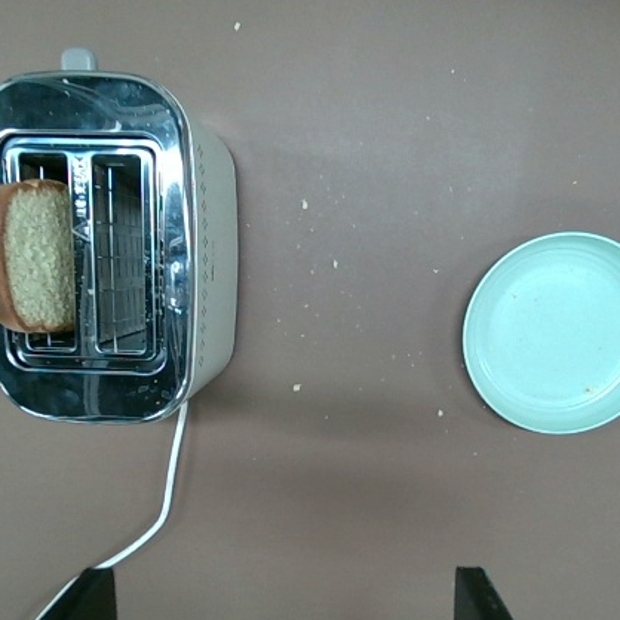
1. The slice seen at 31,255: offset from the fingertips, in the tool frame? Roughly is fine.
left by 19 centimetres / up by 11 centimetres / forward by 23 centimetres
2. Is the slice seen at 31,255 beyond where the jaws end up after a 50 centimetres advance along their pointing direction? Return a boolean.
false
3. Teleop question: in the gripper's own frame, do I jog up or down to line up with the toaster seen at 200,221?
up
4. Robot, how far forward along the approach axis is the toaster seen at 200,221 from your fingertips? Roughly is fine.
26 centimetres
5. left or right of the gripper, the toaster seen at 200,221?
left
